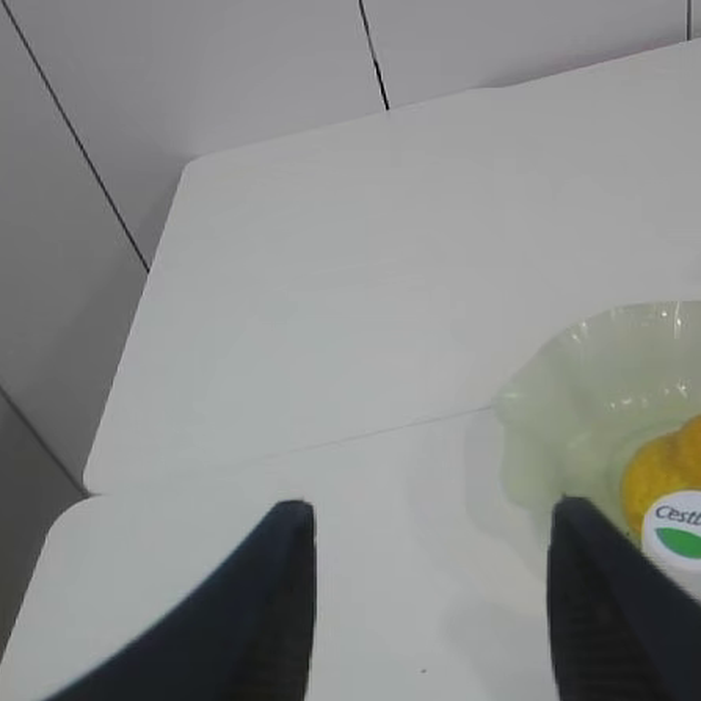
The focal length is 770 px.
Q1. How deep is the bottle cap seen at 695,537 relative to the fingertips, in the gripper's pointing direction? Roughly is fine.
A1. Approximately 11 cm

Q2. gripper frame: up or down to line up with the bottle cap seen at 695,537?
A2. Down

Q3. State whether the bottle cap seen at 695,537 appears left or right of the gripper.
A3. Right

